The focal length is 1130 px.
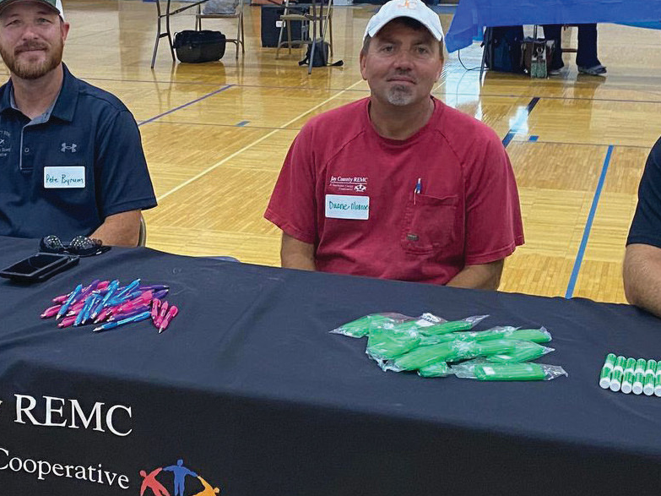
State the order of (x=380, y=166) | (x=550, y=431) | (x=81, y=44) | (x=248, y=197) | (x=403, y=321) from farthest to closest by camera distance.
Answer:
(x=81, y=44) > (x=248, y=197) > (x=380, y=166) > (x=403, y=321) > (x=550, y=431)

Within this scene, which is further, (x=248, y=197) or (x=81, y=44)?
(x=81, y=44)

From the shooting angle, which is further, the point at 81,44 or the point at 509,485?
the point at 81,44

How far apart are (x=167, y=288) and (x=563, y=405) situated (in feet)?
2.49

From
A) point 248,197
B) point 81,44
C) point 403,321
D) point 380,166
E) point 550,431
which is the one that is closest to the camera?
point 550,431

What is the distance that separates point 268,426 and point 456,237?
113cm

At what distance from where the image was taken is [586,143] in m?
7.03

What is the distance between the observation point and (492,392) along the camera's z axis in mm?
1627

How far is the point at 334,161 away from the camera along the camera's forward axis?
2636 millimetres

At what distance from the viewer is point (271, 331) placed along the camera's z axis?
6.05 ft

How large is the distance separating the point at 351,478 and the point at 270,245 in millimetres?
3138

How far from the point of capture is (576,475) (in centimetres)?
151

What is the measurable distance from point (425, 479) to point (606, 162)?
517cm

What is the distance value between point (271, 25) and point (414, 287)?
10091 mm

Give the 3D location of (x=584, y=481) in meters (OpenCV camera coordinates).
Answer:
(0.32, 0.30, 1.51)

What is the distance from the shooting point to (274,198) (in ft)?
9.00

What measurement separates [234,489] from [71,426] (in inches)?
10.6

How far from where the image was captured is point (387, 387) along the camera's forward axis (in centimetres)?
163

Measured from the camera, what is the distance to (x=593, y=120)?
25.7 ft

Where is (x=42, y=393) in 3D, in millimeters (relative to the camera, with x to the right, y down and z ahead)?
(-438, 221, 1695)

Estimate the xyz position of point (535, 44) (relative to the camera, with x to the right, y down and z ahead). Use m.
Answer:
(1.75, -1.75, 9.83)

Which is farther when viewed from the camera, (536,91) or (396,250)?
(536,91)

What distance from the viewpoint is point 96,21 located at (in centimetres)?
1433
